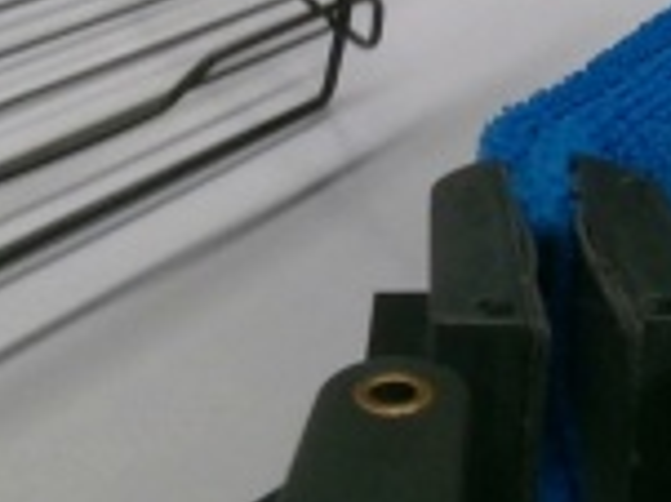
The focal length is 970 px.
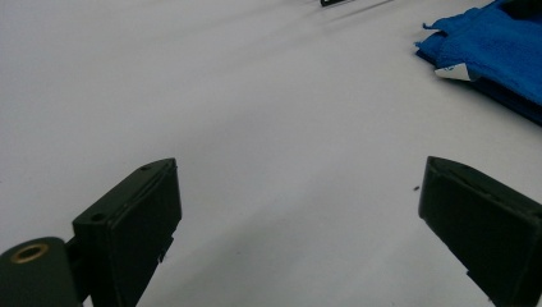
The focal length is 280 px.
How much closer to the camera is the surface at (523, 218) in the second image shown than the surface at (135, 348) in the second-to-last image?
7.1 in
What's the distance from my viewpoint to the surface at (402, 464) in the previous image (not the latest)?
2.5 in
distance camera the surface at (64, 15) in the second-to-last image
12.6 in
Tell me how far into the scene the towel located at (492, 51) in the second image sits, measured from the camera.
8.9 in
